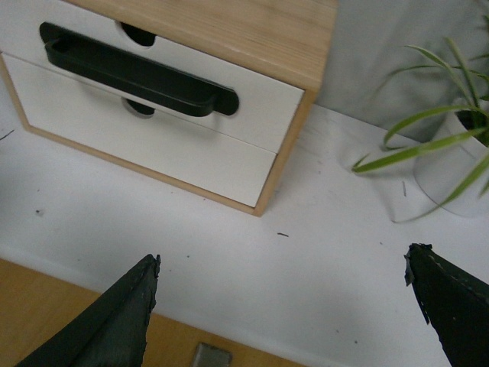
Determine whether the gripper is lined up with the drawer at pixel [259, 115] to a tolerance of 3 centimeters. Answer: Yes
Is the drawer at pixel [259, 115] still farther away than 15 centimeters along the line the tool tip is pointing? Answer: Yes
